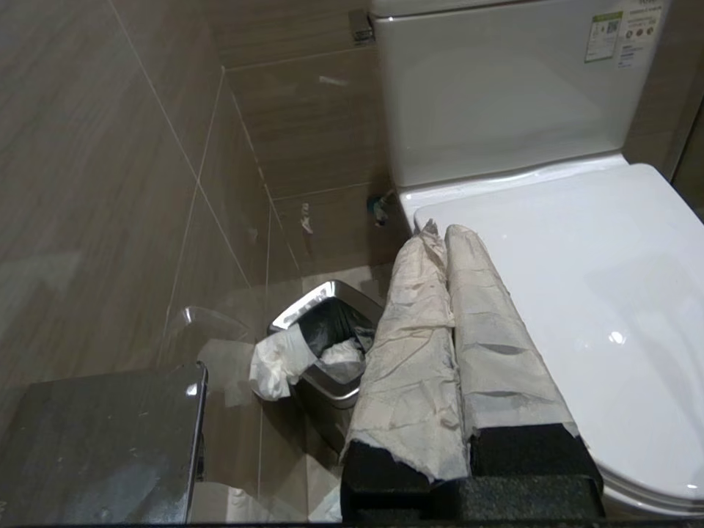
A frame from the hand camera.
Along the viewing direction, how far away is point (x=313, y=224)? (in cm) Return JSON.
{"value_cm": 120.9}
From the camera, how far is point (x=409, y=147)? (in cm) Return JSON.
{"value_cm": 75.5}
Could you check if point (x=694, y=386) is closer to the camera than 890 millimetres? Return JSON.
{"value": true}
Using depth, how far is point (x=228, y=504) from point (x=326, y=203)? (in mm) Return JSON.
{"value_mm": 887}
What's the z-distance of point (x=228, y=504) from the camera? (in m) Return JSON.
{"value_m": 0.336}
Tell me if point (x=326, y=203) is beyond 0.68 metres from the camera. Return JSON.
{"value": true}
